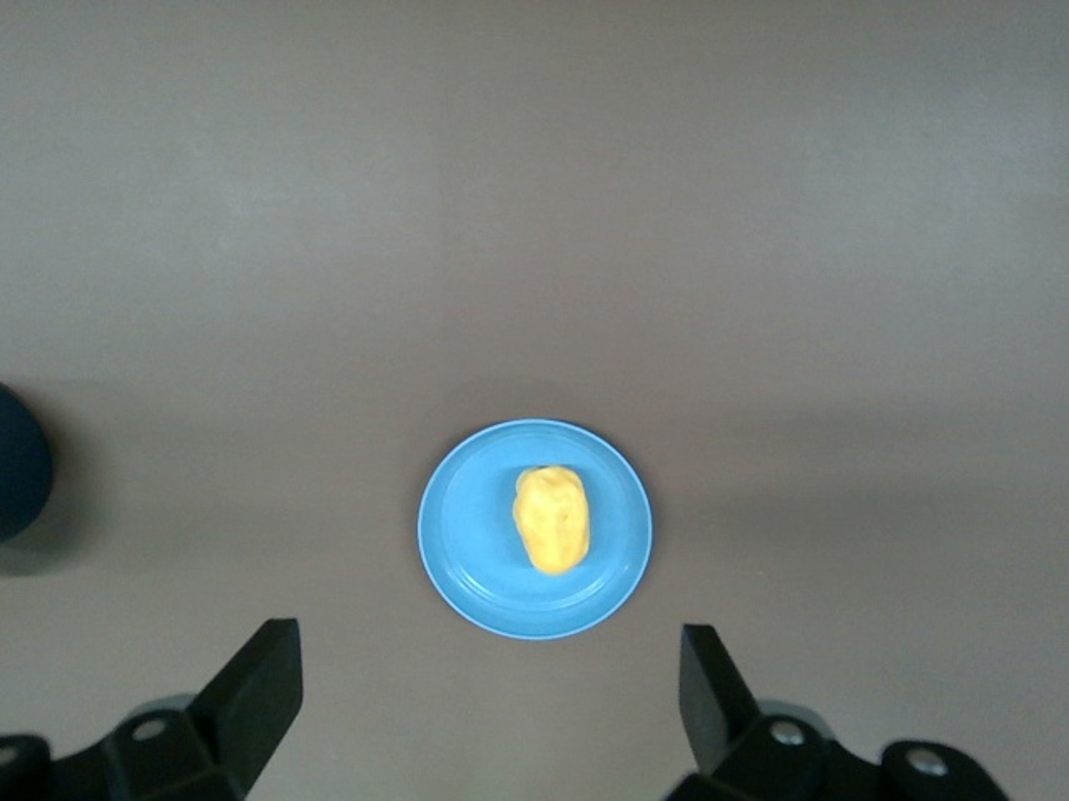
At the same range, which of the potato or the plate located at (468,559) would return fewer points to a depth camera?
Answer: the potato
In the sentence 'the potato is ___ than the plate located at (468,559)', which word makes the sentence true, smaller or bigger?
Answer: smaller
